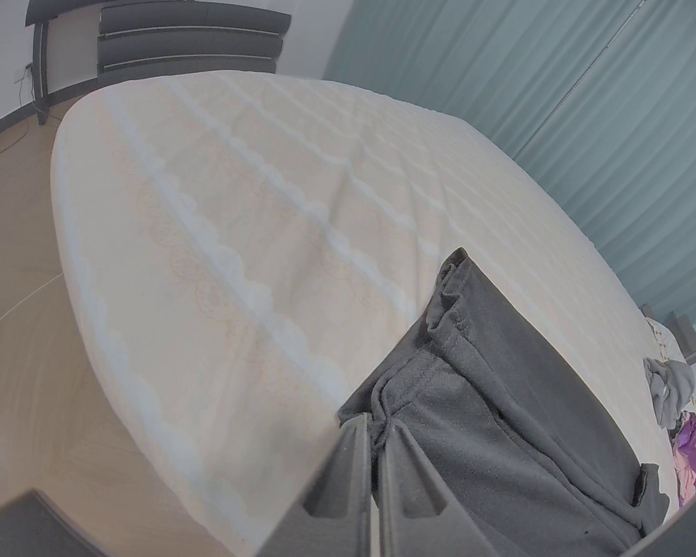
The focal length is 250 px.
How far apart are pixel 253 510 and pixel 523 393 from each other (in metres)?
0.187

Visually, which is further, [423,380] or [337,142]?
[337,142]

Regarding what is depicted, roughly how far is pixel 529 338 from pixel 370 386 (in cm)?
15.6

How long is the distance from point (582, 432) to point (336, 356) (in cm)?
24.3

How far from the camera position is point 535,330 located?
0.614ft

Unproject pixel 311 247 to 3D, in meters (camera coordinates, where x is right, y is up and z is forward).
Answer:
(-0.024, 0.021, 0.164)

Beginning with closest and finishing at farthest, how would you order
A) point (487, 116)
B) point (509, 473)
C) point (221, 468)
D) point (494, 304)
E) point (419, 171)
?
point (221, 468)
point (509, 473)
point (494, 304)
point (419, 171)
point (487, 116)

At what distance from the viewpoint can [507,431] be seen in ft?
0.403

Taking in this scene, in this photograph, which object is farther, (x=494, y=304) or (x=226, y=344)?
(x=494, y=304)

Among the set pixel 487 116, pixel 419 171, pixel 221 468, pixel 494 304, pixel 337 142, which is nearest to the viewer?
pixel 221 468

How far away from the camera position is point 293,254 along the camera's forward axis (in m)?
0.155

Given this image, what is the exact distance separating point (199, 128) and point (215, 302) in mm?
193

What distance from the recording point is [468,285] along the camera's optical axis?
0.179m

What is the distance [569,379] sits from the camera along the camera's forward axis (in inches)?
6.54

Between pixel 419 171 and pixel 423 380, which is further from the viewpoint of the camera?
pixel 419 171

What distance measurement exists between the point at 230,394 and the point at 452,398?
11.6cm

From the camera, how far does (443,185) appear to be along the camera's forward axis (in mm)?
323

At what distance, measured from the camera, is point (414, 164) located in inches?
12.88

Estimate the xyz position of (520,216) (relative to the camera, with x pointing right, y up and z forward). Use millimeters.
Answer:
(340, 132, 416)

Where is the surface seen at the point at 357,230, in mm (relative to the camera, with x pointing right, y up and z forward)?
(7, 38, 192)

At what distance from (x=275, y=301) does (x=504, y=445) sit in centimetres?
16.7

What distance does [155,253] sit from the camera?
122 millimetres

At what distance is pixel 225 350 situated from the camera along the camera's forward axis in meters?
0.108
